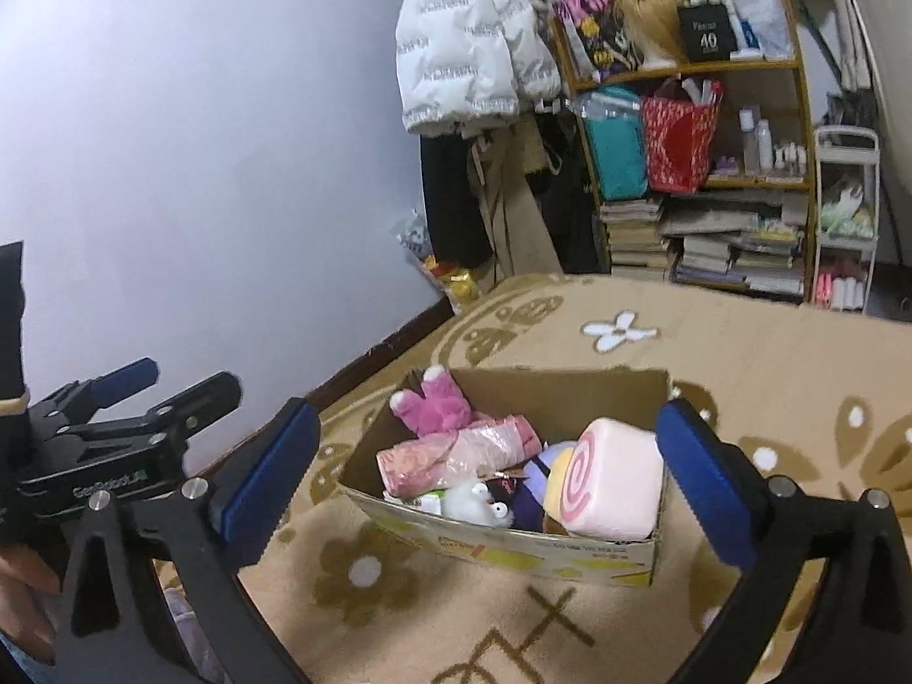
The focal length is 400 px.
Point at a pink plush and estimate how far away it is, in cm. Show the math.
Position in the image: (435, 404)
Opposite edges: (405, 425), (460, 389)
Size in pixels = sqrt((460 - 405)^2 + (425 - 389)^2) = 66 px
True size ≈ 6.0 cm
Depth = focal length * true size / size in pixels = 400 * 6.0 / 66 = 36.4 cm
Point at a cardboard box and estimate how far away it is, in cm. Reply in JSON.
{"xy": [556, 383], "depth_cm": 32.9}
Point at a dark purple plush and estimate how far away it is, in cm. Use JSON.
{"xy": [533, 489], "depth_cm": 30.5}
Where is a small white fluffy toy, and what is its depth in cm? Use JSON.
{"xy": [474, 498], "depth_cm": 28.2}
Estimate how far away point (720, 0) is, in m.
0.738
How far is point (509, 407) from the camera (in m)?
0.364
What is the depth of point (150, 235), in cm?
82.6
